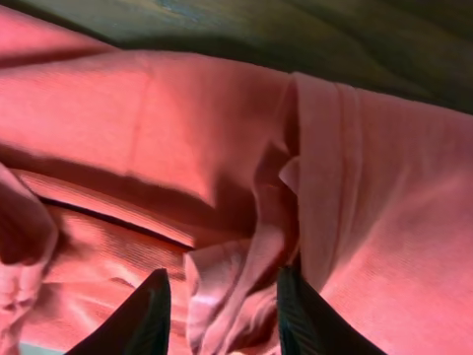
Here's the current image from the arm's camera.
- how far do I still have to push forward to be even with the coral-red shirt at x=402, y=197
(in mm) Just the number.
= 42
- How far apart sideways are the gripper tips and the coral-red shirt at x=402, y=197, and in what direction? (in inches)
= right: 2.9
